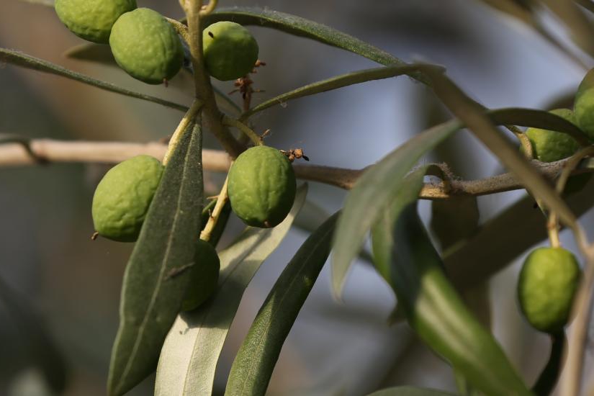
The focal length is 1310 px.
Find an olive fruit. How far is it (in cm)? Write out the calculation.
Location: (126, 197)
Endpoints: (104, 235), (148, 155)
Size in the image = sqrt((148 - 104)^2 + (235 - 155)^2) = 91 px
True size: about 1.7 cm
Distance = focal length * true size / size in the image = 1310 * 1.7 / 91 = 24.5 cm
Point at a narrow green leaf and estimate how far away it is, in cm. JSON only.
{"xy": [37, 64], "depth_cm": 26.4}
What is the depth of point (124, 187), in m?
0.247
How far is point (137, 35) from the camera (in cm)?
24.4
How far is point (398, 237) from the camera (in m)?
0.232
